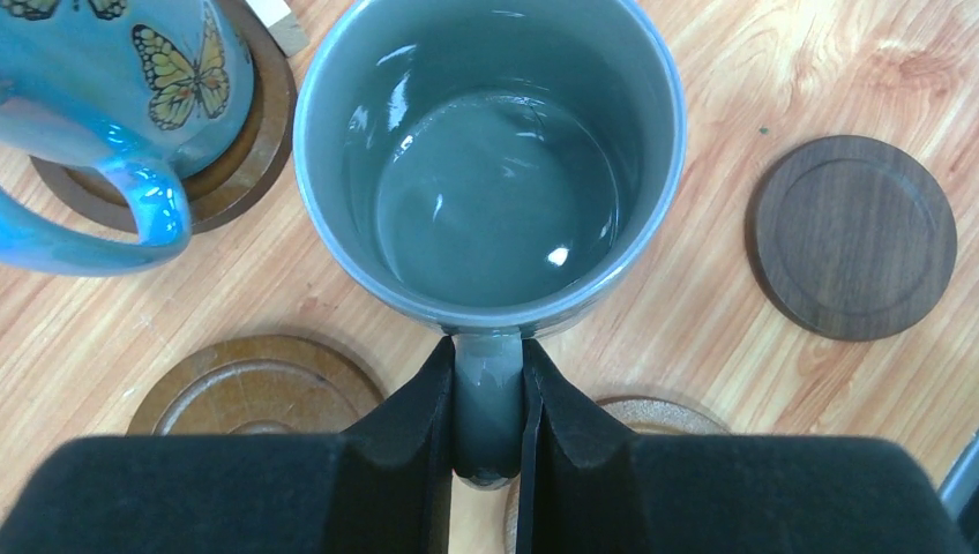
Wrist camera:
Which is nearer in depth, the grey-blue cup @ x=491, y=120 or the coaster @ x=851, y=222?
The grey-blue cup.
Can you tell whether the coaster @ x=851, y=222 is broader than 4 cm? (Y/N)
Y.
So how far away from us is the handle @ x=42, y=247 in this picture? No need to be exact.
12 cm.
